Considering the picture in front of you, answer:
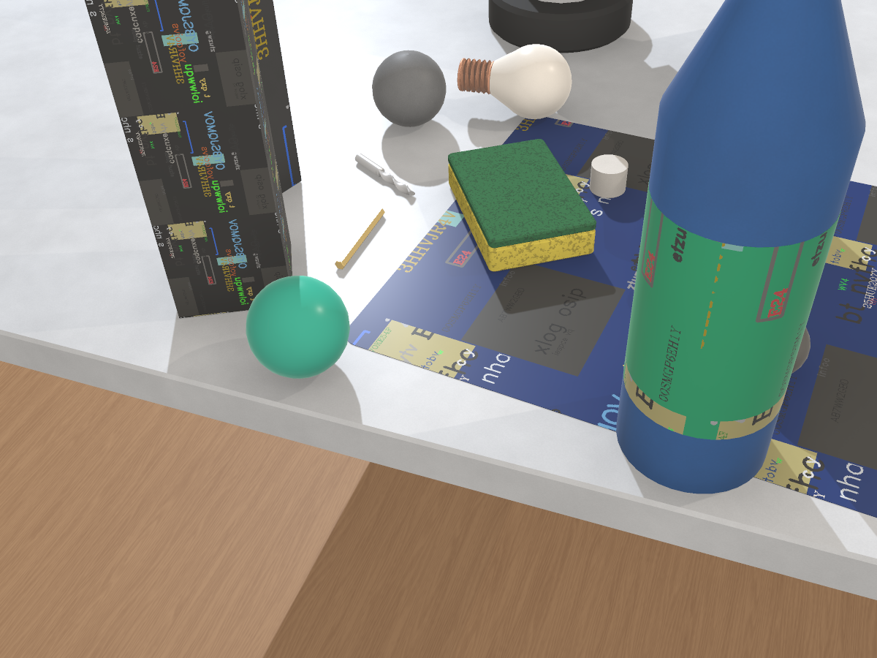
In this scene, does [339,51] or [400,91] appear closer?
[400,91]

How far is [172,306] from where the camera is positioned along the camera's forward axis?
0.575 m

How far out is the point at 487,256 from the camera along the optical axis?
1.914 feet

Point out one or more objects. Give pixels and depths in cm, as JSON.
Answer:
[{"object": "bulb", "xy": [521, 80], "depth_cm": 69.0}]

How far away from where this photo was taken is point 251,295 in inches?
22.09

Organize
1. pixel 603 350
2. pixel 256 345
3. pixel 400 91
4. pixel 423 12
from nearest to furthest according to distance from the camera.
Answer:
pixel 256 345 → pixel 603 350 → pixel 400 91 → pixel 423 12

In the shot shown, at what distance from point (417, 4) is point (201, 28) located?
489 mm

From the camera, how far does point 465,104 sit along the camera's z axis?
2.458 ft

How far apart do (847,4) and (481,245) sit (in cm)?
50.6

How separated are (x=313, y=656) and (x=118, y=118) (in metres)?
0.836

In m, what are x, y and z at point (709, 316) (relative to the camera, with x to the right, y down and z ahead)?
(0.111, -0.005, 0.381)

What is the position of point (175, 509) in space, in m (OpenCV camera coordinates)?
(-0.424, 0.291, 1.497)

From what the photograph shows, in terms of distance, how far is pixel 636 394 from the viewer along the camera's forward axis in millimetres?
441

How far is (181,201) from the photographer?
1.678ft

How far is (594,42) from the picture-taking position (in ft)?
2.642

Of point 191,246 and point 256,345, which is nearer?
point 256,345

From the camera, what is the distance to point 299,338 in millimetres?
486

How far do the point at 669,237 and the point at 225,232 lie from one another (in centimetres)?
26.5
